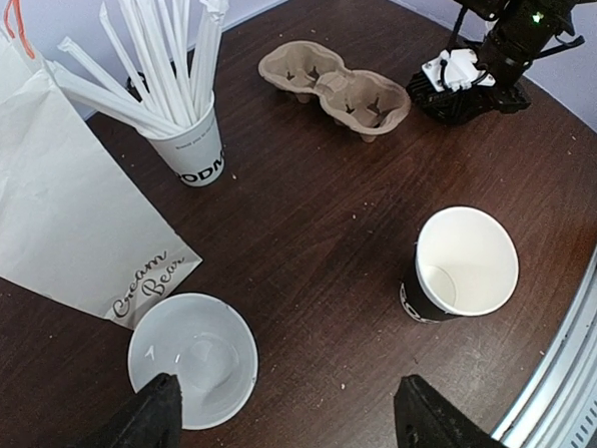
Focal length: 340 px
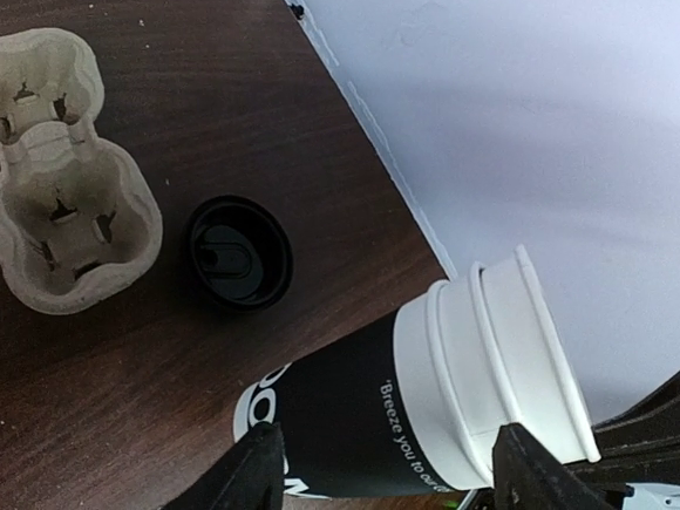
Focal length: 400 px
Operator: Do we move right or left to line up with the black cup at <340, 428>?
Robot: Left
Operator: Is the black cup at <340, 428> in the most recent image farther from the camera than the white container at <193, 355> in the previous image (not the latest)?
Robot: No
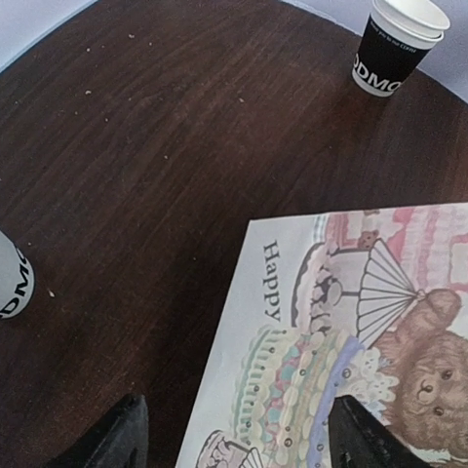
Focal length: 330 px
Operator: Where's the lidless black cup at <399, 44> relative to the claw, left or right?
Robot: Right
